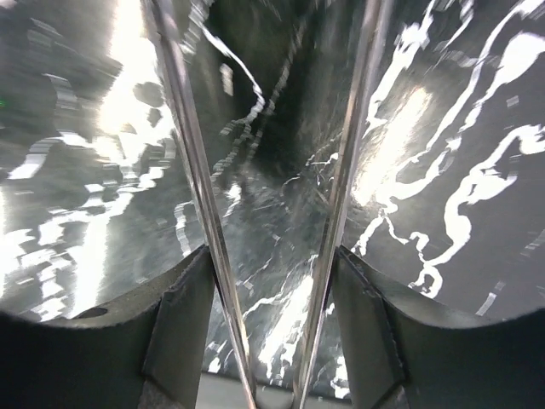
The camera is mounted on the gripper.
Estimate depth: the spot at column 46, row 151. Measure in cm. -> 15.7 centimeters.
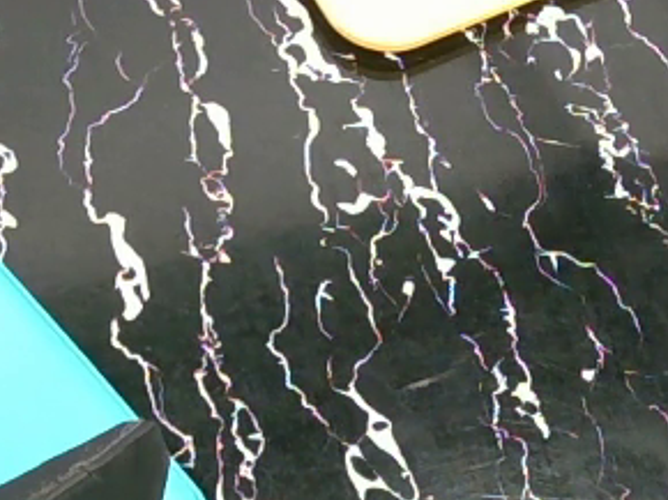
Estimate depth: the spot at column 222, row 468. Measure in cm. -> 37.2 centimeters.
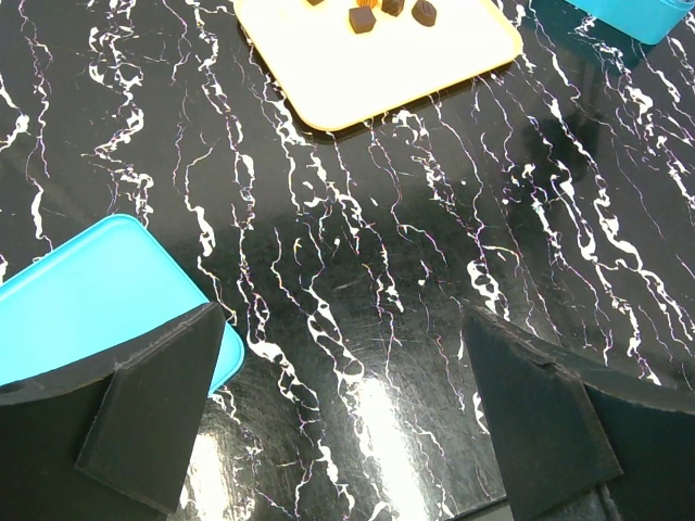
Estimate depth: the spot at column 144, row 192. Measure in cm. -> 40.5 centimeters.
